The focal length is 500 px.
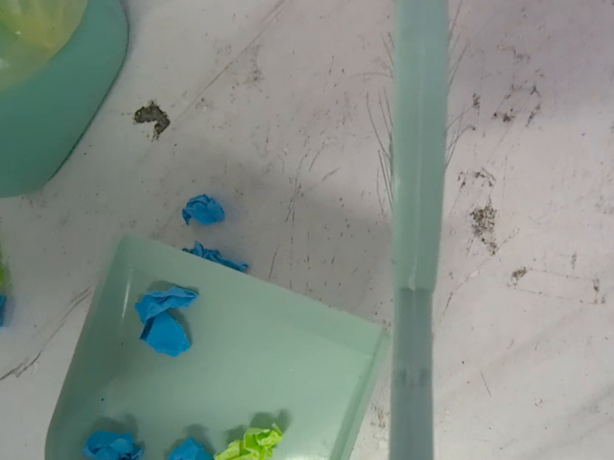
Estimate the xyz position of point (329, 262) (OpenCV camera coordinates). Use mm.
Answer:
(18, 20, 328)

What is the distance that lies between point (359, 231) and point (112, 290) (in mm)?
139

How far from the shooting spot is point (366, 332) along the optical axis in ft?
0.785

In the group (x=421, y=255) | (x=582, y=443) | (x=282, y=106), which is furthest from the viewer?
(x=282, y=106)

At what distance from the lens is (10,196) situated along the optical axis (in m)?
0.460

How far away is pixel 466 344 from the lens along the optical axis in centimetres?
28.4

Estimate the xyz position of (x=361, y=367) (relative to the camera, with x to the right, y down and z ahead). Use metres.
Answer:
(0.029, 0.064, 0.248)

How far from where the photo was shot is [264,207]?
0.353 metres

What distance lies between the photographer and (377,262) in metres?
0.313

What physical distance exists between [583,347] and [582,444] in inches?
1.97

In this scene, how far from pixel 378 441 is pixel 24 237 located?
0.321 metres

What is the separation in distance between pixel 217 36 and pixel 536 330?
288mm

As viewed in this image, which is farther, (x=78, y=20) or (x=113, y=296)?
(x=78, y=20)

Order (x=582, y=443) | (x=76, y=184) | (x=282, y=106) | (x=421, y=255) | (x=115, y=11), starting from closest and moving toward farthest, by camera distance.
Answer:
(x=421, y=255), (x=582, y=443), (x=282, y=106), (x=115, y=11), (x=76, y=184)

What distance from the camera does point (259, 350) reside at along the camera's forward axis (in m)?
0.265

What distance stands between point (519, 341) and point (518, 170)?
0.307 feet

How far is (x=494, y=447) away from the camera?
273 mm

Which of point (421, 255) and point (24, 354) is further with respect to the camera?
point (24, 354)

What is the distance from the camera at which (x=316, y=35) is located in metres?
0.342

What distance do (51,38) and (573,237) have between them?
0.327m

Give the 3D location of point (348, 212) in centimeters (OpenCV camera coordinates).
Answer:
(3.0, -1.0, 32.4)

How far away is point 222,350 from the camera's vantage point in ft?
0.891

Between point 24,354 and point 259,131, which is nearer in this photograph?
point 259,131
